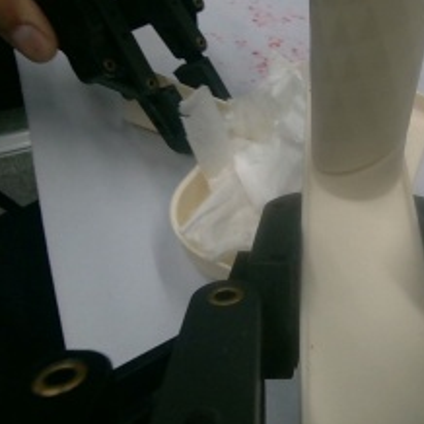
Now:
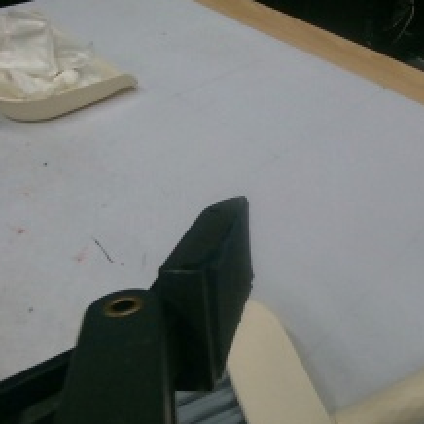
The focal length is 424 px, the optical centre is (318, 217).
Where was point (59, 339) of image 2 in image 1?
out of view
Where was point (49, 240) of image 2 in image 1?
out of view
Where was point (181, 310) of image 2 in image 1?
on the gripper
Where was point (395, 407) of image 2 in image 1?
out of view
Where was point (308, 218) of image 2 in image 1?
out of view
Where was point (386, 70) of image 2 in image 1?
out of view
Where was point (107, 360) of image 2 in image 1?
on the gripper
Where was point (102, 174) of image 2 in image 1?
out of view
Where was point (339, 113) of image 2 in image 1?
out of view
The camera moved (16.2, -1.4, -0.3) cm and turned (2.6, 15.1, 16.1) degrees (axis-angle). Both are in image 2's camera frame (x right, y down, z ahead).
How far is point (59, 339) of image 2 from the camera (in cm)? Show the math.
Match in image 1: out of view, so can't triangulate
Depth by eye ≈ 20.6 cm
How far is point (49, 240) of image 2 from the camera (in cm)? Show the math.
Match in image 1: out of view, so can't triangulate
Depth by eye ≈ 24.7 cm
